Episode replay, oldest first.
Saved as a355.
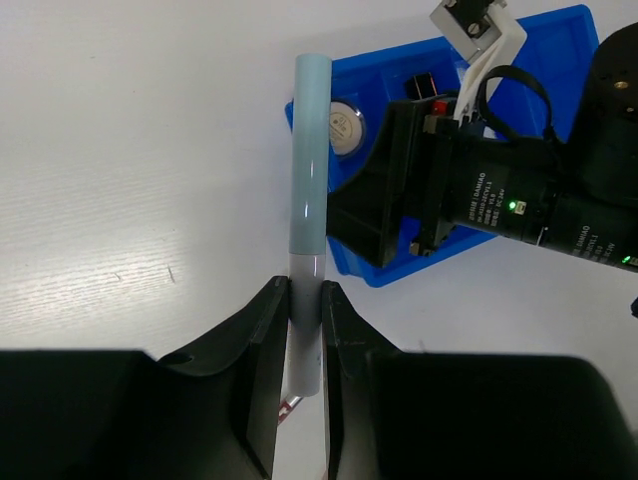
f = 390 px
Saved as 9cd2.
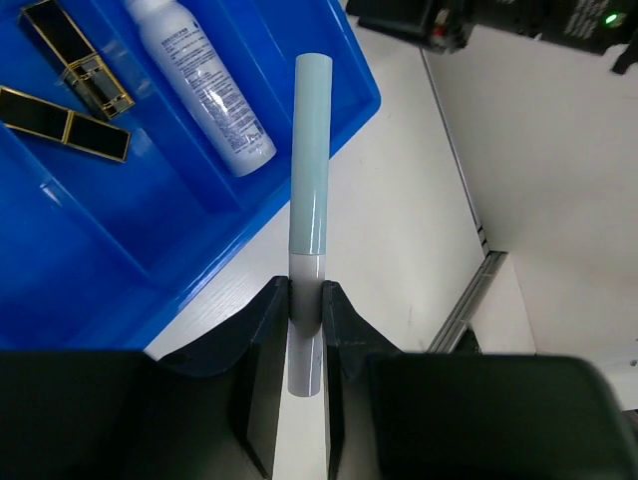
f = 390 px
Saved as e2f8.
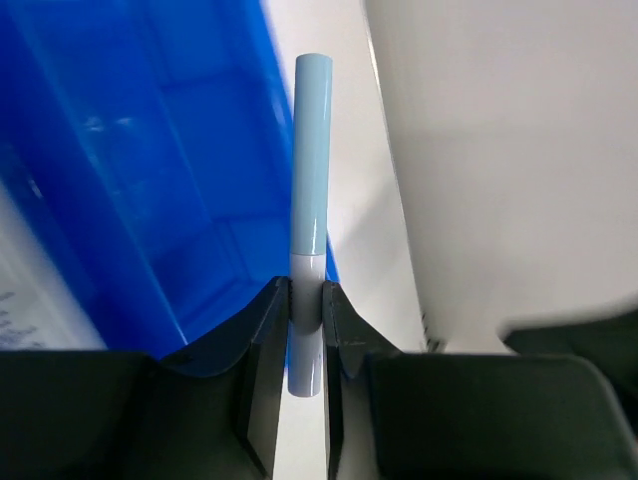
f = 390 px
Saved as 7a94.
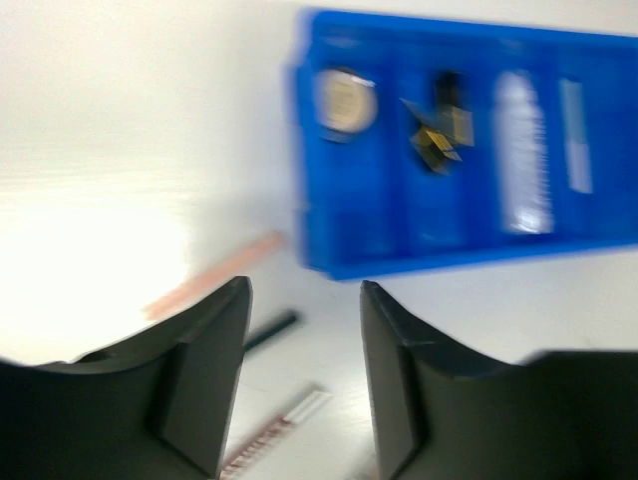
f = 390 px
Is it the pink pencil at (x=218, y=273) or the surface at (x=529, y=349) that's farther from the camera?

I think the surface at (x=529, y=349).

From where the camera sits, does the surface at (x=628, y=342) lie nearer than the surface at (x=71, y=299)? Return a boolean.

False

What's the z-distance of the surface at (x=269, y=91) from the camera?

I'd estimate 354 millimetres.

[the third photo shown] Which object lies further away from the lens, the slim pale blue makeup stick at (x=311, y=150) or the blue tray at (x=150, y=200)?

The blue tray is the more distant one.

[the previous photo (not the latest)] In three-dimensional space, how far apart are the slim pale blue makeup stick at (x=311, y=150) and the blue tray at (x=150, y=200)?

Just about 122 millimetres.

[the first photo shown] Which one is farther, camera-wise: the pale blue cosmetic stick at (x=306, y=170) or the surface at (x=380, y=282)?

Looks like the surface at (x=380, y=282).

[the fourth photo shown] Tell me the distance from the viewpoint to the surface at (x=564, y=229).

About 408 millimetres from the camera.

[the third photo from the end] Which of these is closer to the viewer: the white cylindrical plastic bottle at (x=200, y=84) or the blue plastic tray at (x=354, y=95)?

The white cylindrical plastic bottle is the nearer one.

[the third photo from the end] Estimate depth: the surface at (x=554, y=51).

Its depth is about 507 millimetres.

